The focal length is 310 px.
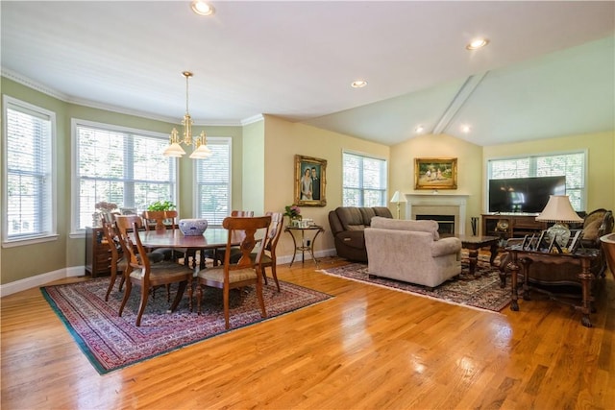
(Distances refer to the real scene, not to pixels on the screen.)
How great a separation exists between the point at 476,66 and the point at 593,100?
3.67 meters

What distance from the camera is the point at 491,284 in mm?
4004

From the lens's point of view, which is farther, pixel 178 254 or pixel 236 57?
pixel 178 254

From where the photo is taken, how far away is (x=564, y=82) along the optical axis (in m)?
5.00

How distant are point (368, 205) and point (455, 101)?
111 inches

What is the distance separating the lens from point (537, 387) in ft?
5.98

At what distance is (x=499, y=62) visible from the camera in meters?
3.20

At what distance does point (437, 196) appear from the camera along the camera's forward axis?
7543mm

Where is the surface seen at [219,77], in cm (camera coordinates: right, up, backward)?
(-103, 150, -363)

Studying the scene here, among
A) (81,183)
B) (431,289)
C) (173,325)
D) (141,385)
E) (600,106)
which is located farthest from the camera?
(600,106)

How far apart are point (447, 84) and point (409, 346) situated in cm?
468

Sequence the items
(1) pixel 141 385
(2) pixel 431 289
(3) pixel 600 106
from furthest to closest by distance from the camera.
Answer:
1. (3) pixel 600 106
2. (2) pixel 431 289
3. (1) pixel 141 385

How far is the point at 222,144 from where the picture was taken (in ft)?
18.6

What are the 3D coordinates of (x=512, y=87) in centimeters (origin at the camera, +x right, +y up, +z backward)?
(356, 203, -536)

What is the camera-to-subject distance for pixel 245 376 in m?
1.94

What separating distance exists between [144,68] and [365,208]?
460 cm

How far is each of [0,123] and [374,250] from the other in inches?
181

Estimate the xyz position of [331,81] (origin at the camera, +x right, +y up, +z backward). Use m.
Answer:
(0.28, 1.50, -3.73)

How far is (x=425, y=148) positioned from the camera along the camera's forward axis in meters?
7.64

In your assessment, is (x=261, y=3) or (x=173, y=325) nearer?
(x=261, y=3)

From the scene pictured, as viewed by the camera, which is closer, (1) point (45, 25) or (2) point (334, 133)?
(1) point (45, 25)

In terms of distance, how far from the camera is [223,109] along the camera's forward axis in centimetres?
496

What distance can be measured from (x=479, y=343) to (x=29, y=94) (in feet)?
18.1
